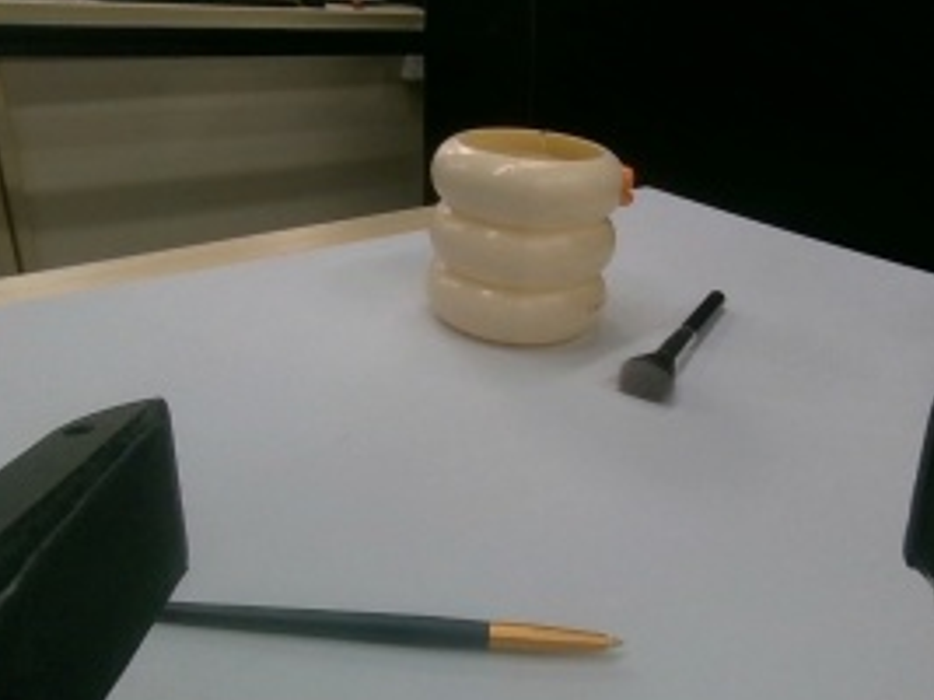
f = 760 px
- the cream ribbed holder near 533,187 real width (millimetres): 95
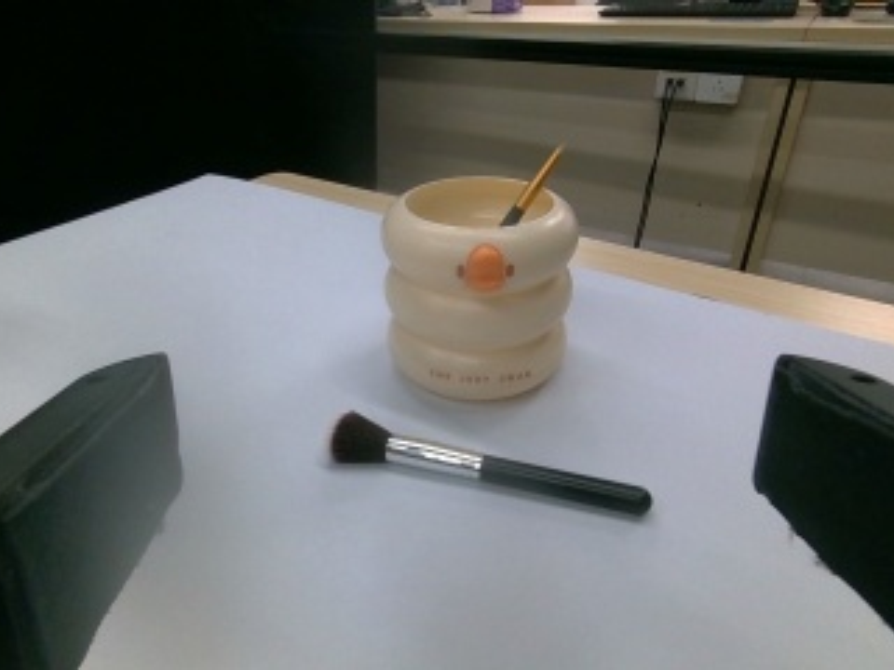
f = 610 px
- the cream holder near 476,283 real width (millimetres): 96
